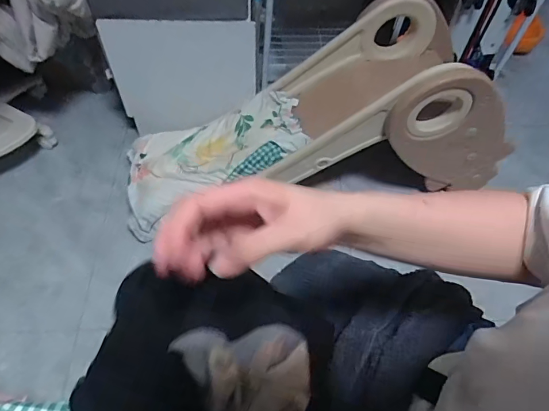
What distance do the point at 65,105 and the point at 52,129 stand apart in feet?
0.350

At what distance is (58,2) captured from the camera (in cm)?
115.4

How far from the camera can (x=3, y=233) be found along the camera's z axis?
1257 mm

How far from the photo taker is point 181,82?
4.628 feet

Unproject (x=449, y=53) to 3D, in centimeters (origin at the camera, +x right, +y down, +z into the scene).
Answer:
(62.2, -54.1, 150.9)

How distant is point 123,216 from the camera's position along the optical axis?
1.397 meters

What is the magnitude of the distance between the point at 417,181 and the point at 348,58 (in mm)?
447

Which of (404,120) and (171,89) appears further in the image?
(171,89)

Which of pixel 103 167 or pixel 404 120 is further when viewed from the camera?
pixel 103 167

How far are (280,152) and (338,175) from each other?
232 mm

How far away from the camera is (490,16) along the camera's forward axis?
1418mm

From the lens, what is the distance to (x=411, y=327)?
56.2cm

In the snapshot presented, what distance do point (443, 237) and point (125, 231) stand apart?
114.9 cm

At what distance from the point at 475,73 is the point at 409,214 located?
2.708 ft

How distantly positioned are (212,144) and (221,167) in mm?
123

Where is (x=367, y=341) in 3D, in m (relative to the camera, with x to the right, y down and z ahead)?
(0.122, 0.178, 0.558)

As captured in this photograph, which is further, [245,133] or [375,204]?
[245,133]

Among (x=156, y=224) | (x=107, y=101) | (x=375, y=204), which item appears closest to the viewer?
(x=375, y=204)

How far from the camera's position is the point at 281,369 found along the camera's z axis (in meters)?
0.366

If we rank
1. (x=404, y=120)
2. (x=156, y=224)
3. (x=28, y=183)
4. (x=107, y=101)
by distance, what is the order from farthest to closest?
(x=107, y=101) > (x=28, y=183) > (x=156, y=224) > (x=404, y=120)

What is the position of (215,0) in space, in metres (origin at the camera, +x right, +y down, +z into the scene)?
(-0.183, -0.638, 1.323)

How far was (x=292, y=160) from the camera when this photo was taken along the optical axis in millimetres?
1215

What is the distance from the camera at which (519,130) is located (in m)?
1.616
